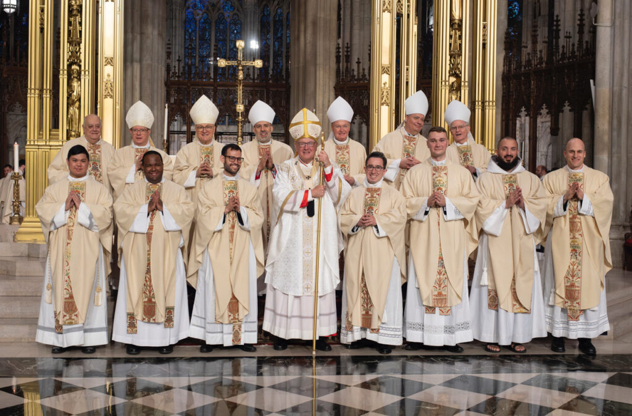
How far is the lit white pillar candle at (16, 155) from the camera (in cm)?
900.8
